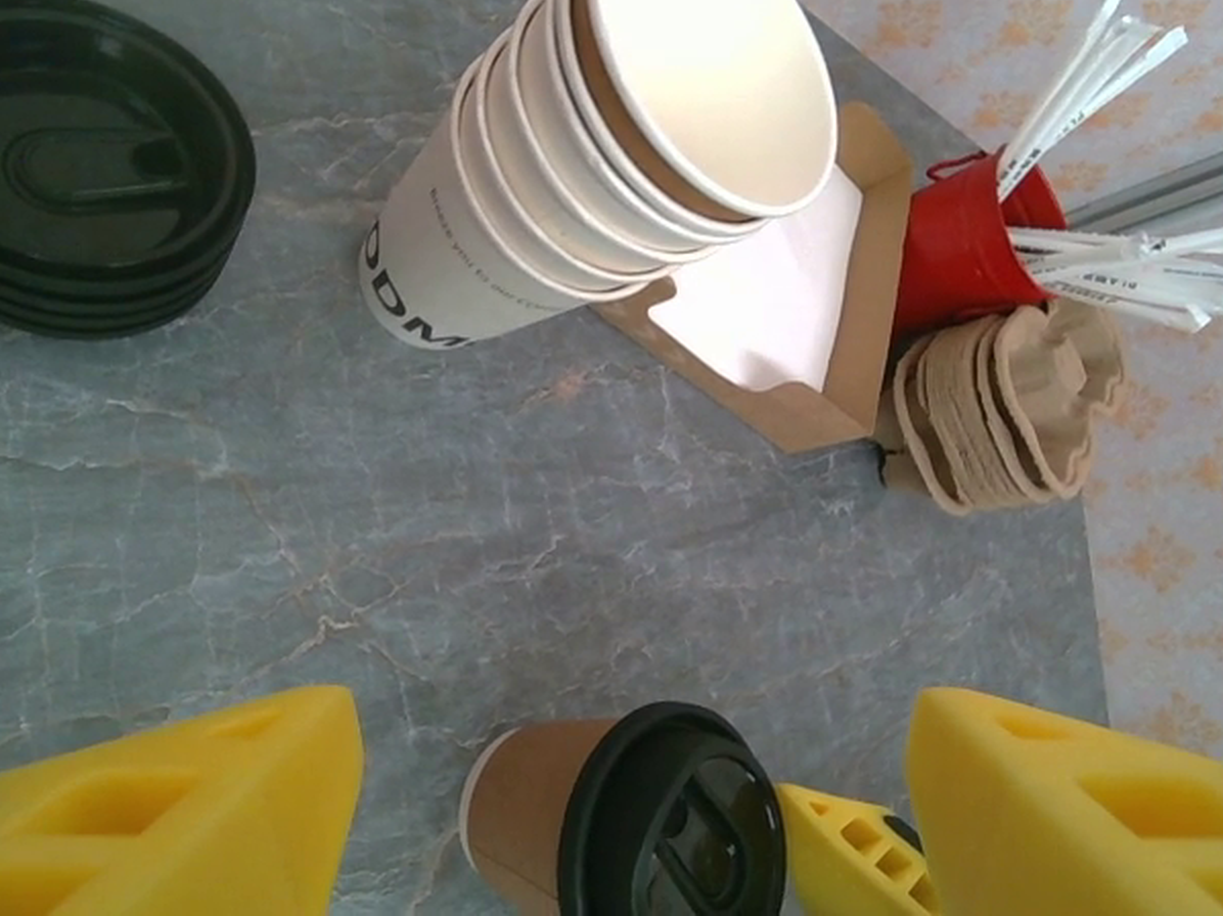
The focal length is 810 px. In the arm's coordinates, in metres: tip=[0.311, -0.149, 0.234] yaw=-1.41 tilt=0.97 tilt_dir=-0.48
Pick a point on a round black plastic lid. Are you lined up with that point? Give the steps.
Round black plastic lid: pixel (115, 150)
Going straight down, the gripper lands at: (187, 681)
Offset right in the image ≈ -0.048 m
Offset up in the image ≈ 0.154 m
Image right, in the arm's axes = (cos(yaw), sin(yaw)) = (cos(-1.41), sin(-1.41)) = (0.160, -0.987)
Image up, in the arm's axes = (-sin(yaw), cos(yaw)) = (0.987, 0.160)
Move = offset right × image right + offset up × image up = -0.048 × (0.160, -0.987) + 0.154 × (0.987, 0.160) = (0.144, 0.072) m
Target = tip + move = (0.311, -0.149) + (0.144, 0.072) = (0.455, -0.077) m
Distance to move = √(0.144² + 0.072²) = 0.161 m
Lined up (within 0.02 m)? 0.161 ≥ 0.02, so no
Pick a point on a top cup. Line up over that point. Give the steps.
Top cup: pixel (710, 56)
Going straight down, the gripper lands at: (187, 681)
Offset right in the image ≈ 0.062 m
Offset up in the image ≈ 0.154 m
Image right, in the arm's axes = (cos(yaw), sin(yaw)) = (cos(-1.41), sin(-1.41)) = (0.160, -0.987)
Image up, in the arm's axes = (-sin(yaw), cos(yaw)) = (0.987, 0.160)
Move = offset right × image right + offset up × image up = 0.062 × (0.160, -0.987) + 0.154 × (0.987, 0.160) = (0.162, -0.037) m
Target = tip + move = (0.311, -0.149) + (0.162, -0.037) = (0.473, -0.186) m
Distance to move = √(0.162² + (-0.037)²) = 0.166 m
Lined up to begin with (within 0.02 m)? 0.166 ≥ 0.02, so no
